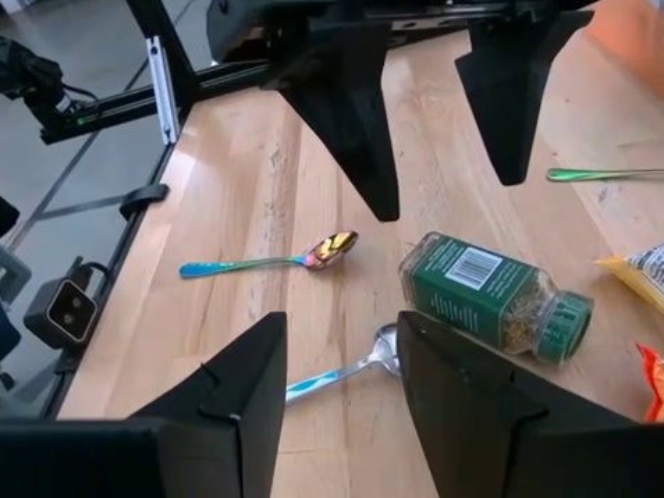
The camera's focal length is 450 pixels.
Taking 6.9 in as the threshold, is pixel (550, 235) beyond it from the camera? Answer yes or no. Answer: Yes
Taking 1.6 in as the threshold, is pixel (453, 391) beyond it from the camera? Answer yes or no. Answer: Yes
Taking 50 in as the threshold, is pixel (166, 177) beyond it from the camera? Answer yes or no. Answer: No
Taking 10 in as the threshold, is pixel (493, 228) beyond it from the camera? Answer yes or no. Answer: Yes
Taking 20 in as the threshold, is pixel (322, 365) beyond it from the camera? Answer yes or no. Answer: No
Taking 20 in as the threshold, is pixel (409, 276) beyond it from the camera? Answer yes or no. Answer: No
